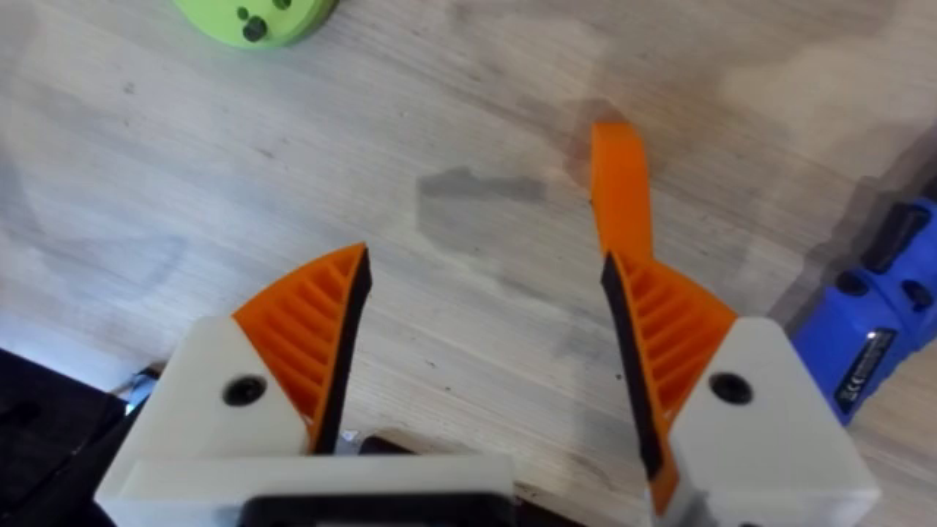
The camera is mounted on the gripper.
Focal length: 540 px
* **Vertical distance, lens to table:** 0.298 m
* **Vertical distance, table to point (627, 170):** 0.067 m
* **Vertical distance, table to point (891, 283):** 0.036 m
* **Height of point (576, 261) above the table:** 0.000 m
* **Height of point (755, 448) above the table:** 0.238 m
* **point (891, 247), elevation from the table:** 0.029 m
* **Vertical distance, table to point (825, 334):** 0.029 m
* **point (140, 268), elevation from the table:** 0.000 m
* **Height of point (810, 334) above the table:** 0.022 m
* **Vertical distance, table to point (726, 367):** 0.224 m
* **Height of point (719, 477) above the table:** 0.243 m
